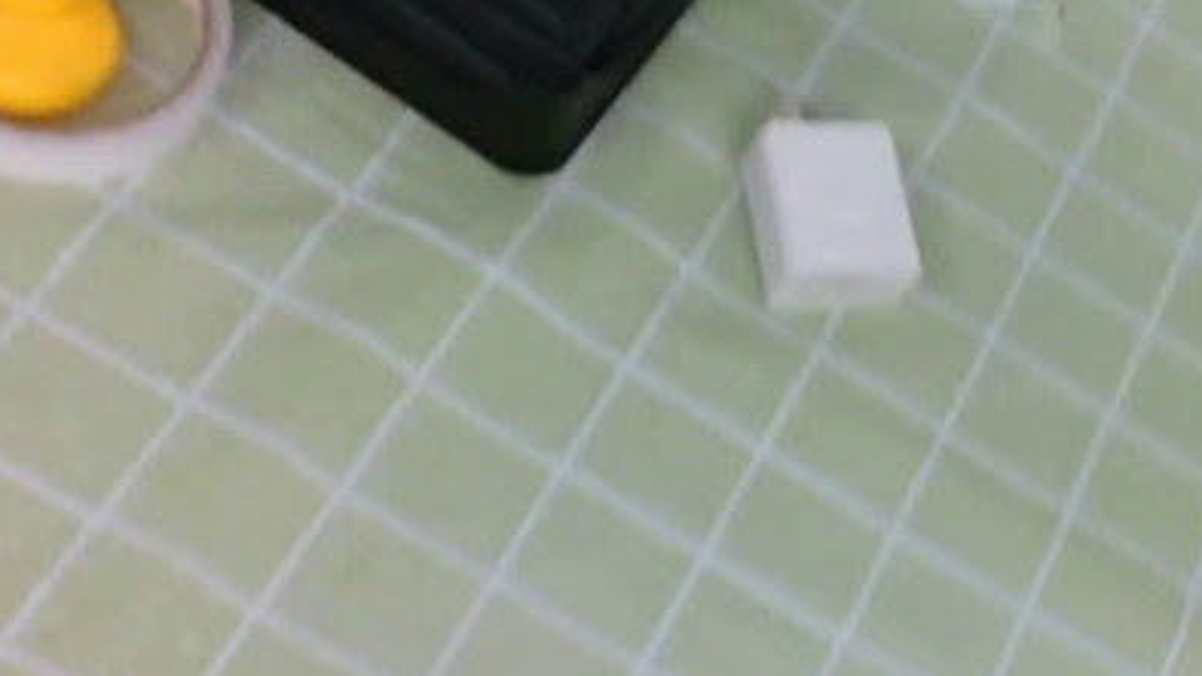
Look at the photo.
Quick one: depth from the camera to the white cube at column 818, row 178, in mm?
around 556 millimeters
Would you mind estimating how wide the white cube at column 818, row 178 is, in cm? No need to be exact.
around 5 centimeters
